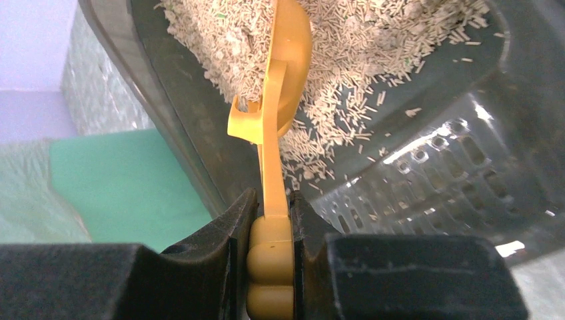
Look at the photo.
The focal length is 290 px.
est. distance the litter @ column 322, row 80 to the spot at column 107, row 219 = 21 centimeters
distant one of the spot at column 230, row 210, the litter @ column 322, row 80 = the litter @ column 322, row 80
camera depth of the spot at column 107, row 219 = 24 centimeters
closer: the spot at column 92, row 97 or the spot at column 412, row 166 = the spot at column 412, row 166
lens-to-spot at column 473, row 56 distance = 17 centimeters
